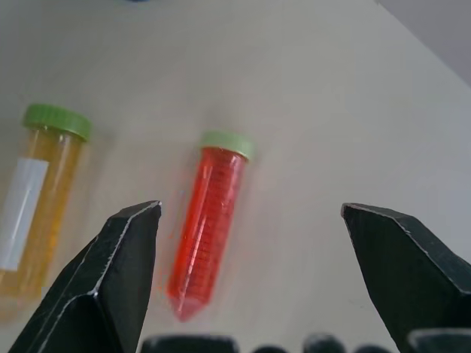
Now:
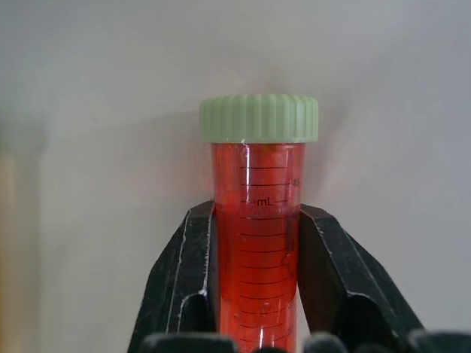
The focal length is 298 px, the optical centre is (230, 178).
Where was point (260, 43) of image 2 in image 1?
[220, 114]
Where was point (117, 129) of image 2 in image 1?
[139, 142]
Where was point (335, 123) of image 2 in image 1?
[254, 156]
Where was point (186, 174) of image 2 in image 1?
[174, 172]
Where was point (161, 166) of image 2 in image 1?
[161, 165]
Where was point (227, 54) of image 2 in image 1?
[204, 117]
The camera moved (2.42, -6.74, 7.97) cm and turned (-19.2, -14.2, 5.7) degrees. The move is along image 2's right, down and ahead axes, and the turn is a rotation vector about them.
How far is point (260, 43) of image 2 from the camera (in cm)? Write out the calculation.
Same point in image 1: (220, 114)
Lens distortion: small
Without the rotation = (220, 114) rotated by (19.2, 14.2, -5.7) degrees = (286, -9)
Parallax in y = -9 - 43 = -52 px
Pixels from centre = -9 - 178 = -187 px
Depth = (focal length * move down - pixels from centre * move ahead) / parallax = (298 * (-6.74) - (-187) * 7.97) / (-52) = (-2008.52 - (-1490.39)) / (-52) = -518.13 / (-52) = 10.0 cm
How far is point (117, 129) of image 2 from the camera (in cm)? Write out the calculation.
Same point in image 1: (139, 142)
Lens distortion: small
Without the rotation = (139, 142) rotated by (19.2, 14.2, -5.7) degrees = (203, 43)
Parallax in x = 203 - 117 = 86 px
Pixels from centre = 203 - 230 = -27 px
Depth = (focal length * move right - pixels from centre * move ahead) / parallax = (298 * 2.42 - (-27) * 7.97) / 86 = (721.16 - (-215.19)) / 86 = 936.35 / 86 = 10.9 cm
